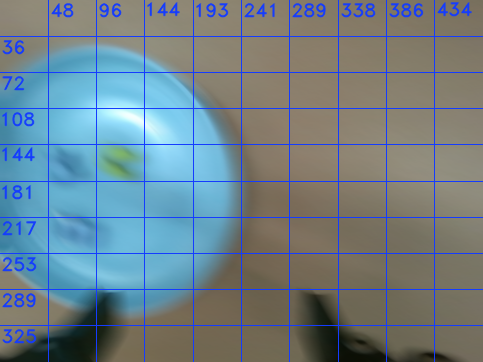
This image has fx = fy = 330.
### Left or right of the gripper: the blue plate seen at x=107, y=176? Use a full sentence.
Aligning the TCP with the blue plate seen at x=107, y=176 requires a shift to the left.

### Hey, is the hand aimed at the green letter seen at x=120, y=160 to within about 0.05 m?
no

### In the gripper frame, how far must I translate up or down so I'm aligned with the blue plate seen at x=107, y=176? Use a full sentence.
Looking through the wrist camera, the vertical separation between the gripper's forward line and the blue plate seen at x=107, y=176 is 0.063 m up.

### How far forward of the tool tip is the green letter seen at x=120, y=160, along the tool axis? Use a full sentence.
Moving straight along its axis, the tool tip reaches the level of the green letter seen at x=120, y=160 after 0.093 m.

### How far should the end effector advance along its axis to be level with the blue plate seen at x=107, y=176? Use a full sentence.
The gripper's remaining advance to be level with the blue plate seen at x=107, y=176 is 0.098 m.

